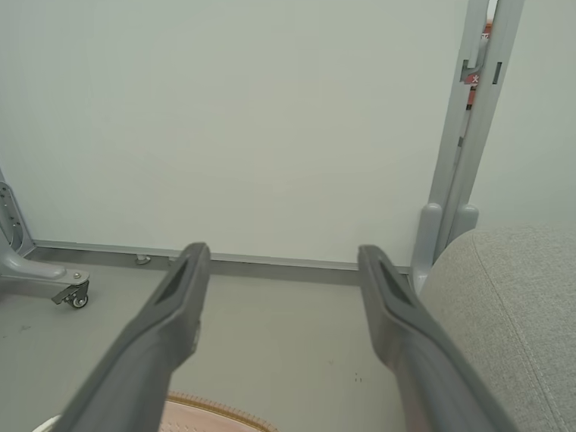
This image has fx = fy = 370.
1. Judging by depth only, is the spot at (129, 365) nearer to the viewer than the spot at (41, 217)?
Yes
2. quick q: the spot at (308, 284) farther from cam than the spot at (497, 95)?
Yes
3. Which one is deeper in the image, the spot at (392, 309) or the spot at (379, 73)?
The spot at (379, 73)
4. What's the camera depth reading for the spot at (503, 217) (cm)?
Around 74.8 cm
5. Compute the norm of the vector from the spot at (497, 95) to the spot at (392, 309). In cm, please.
Around 69.5 cm
